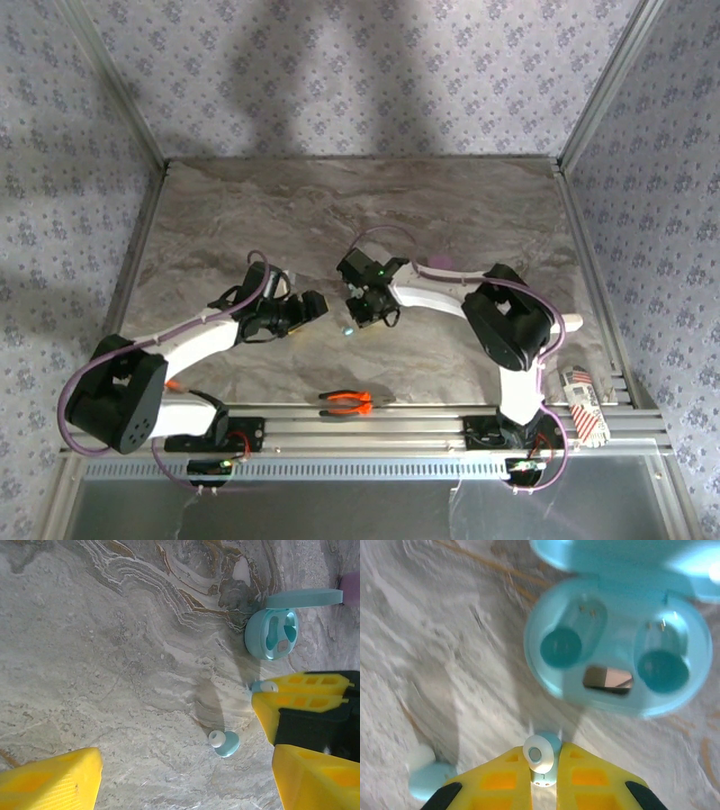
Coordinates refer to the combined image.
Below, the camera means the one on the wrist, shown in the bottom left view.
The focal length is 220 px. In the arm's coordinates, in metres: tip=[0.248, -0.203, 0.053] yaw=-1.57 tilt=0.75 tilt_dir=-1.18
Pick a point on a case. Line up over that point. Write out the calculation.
Case: at (272, 633)
Going straight down, the gripper lands at: (138, 727)
Error right in the picture: about 0.106 m
Error up in the picture: about 0.052 m
Picture right, in the arm's axes = (cos(yaw), sin(yaw)) = (cos(-1.57), sin(-1.57)) = (0.001, -1.000)
Picture up, in the arm's axes = (-sin(yaw), cos(yaw)) = (1.000, 0.001)
Move = error right * picture right + error up * picture up = 0.106 * (0.001, -1.000) + 0.052 * (1.000, 0.001) = (0.052, -0.106) m
New position = tip + move = (0.248, -0.203) + (0.052, -0.106) = (0.300, -0.309) m
Length of the move = sqrt(0.052^2 + (-0.106)^2) = 0.118 m
Lined up already (within 0.02 m)? 0.118 >= 0.02, so no
